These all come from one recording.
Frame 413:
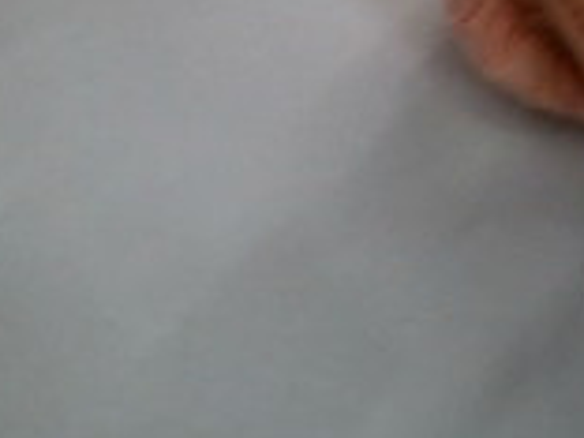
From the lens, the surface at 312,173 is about 13 cm away.
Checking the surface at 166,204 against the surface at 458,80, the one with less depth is the surface at 166,204.
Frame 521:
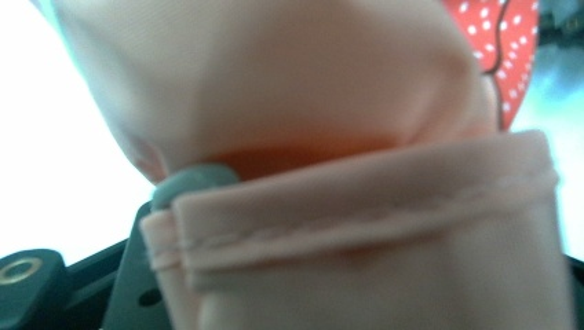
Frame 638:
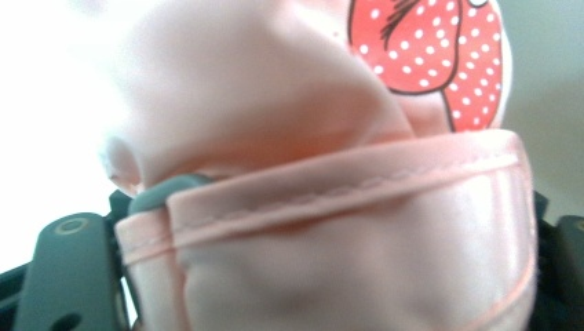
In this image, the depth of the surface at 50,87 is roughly 13 cm.
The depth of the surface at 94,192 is 13 cm.
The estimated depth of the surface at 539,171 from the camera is 13 cm.
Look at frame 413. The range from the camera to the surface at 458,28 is 14 cm.
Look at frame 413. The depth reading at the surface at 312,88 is 14 cm.
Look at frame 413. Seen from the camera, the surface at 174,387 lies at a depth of 12 cm.
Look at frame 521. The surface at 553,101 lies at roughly 23 cm from the camera.
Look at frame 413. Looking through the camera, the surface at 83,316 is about 12 cm away.
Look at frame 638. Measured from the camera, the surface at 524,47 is 14 cm away.
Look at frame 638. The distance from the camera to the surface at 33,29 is 13 cm.
